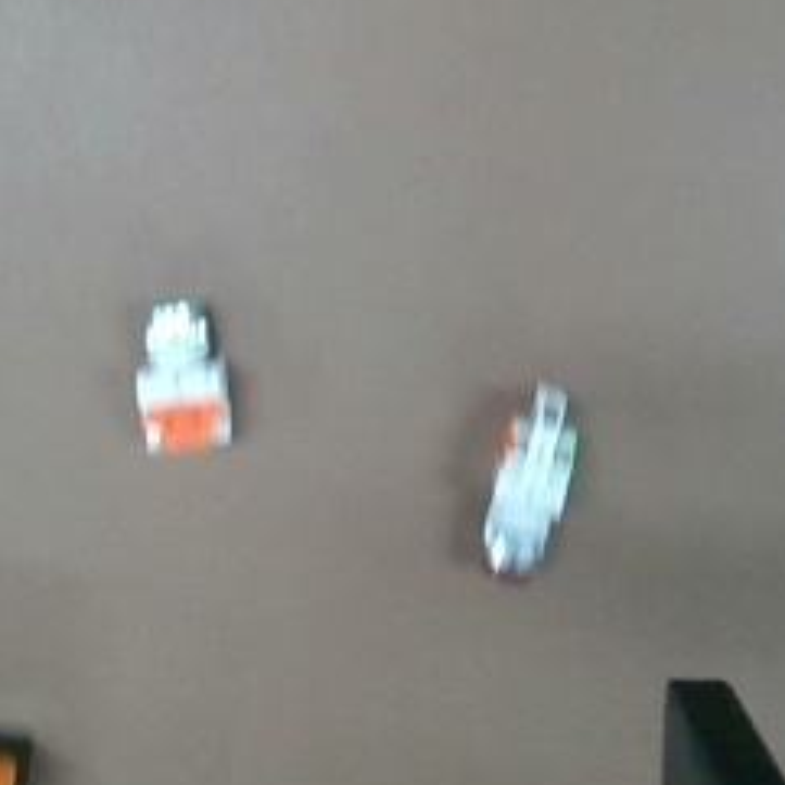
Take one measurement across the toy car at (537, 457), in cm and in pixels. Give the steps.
Actual size ≈ 8.5 cm
Endpoints: (511, 577), (553, 386)
Size in pixels = √((553 − 511)² + (577 − 386)²) = 196 px
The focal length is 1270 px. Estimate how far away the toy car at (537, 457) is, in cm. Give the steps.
Depth = focal length × actual size / size in pixels = 1270 × 8.5 / 196 = 55.1 cm
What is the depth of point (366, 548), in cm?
58.5
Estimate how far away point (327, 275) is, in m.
0.58
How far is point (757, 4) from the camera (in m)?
0.57
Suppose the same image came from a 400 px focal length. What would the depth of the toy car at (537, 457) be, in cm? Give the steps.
Depth = focal length × actual size / size in pixels = 400 × 8.5 / 196 = 17.3 cm
